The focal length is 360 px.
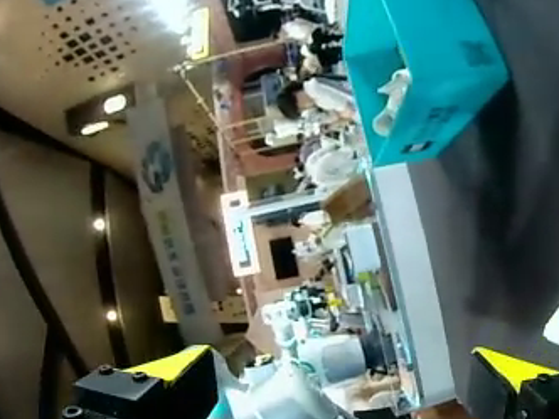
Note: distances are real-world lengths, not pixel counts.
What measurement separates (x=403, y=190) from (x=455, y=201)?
728mm

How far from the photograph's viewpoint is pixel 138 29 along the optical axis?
572.9 cm

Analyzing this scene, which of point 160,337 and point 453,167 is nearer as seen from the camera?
point 453,167

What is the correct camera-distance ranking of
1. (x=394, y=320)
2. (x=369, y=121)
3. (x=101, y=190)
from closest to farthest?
(x=369, y=121)
(x=394, y=320)
(x=101, y=190)

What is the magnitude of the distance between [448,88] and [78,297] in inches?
285.88

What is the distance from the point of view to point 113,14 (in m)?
5.413

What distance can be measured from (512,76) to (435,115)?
5.43 inches

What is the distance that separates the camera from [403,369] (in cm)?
147.1

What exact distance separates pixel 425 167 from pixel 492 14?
469 millimetres

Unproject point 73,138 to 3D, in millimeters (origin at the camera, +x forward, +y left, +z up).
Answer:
(6946, 4726, 1602)

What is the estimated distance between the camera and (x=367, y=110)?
75.5 centimetres

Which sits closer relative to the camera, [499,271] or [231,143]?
[499,271]

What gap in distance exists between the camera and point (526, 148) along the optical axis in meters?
0.368

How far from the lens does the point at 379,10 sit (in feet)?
2.037

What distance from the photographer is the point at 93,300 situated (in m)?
6.455

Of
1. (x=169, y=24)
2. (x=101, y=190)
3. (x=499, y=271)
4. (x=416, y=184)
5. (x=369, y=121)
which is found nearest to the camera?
(x=499, y=271)

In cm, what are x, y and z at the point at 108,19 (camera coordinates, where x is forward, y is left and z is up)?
(545.8, 338.2, 354.8)

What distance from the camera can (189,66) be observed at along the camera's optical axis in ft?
19.598

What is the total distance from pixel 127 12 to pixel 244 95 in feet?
9.592

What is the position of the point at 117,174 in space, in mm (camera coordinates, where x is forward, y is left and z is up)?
(7789, 3891, 853)

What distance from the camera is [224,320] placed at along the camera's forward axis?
755.2 centimetres

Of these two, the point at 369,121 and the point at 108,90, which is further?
the point at 108,90

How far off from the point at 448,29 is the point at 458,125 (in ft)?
0.622
